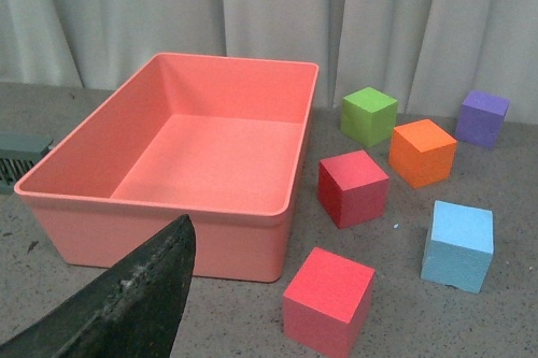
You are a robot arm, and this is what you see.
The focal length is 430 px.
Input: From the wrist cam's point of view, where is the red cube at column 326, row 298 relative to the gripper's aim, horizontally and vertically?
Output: Left: 0.6 inches, down: 8.1 inches.
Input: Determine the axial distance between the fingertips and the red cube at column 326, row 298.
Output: 6.3 inches.
